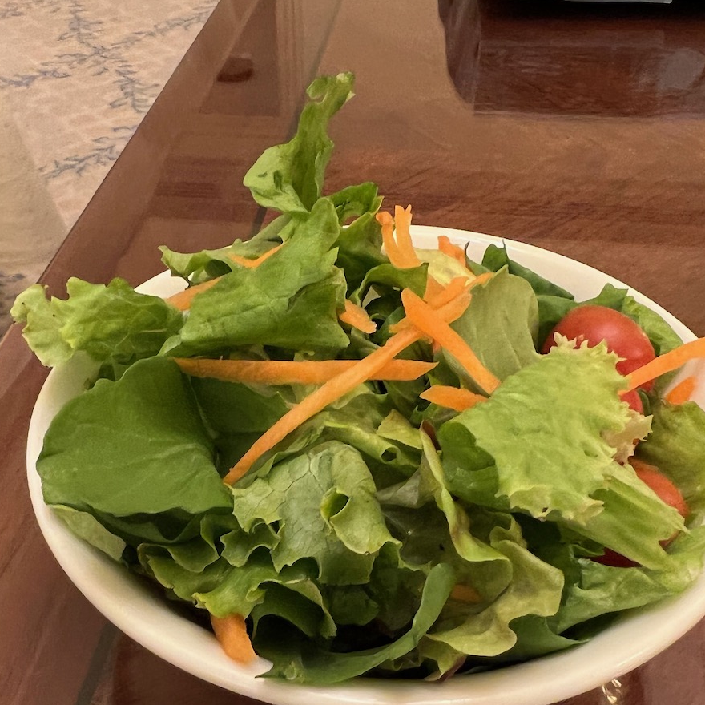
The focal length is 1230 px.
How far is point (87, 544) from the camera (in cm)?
26.3
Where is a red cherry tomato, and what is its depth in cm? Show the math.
Location: (607, 332)
Edge pixels: (564, 317), (654, 355)
Size in the image = √((654 - 564)² + (355 - 317)²) = 98 px
Real size ≈ 2.3 cm
Depth = focal length · real size / size in the image = 1230 · 2.3 / 98 = 28.9 cm
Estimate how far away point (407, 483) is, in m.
0.27
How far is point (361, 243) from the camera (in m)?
0.30
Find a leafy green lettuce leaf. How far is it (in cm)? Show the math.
Location: (352, 662)
Edge pixels: (268, 672), (449, 598)
Size in the image = √((449 - 268)² + (672 - 598)²) = 196 px
Real size ≈ 3.9 cm
Depth = focal length · real size / size in the image = 1230 · 3.9 / 196 = 24.5 cm
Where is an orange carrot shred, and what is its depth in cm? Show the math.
Location: (297, 370)
Edge pixels: (175, 363), (429, 370)
Size in the image = √((429 - 175)² + (370 - 363)²) = 254 px
Real size ≈ 5.7 cm
Depth = focal length · real size / size in the image = 1230 · 5.7 / 254 = 27.6 cm
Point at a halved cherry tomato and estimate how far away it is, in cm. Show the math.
Location: (658, 492)
Edge pixels: (614, 567), (666, 476)
Size in the image = √((666 - 614)² + (567 - 476)²) = 105 px
Real size ≈ 2.4 cm
Depth = focal length · real size / size in the image = 1230 · 2.4 / 105 = 28.1 cm
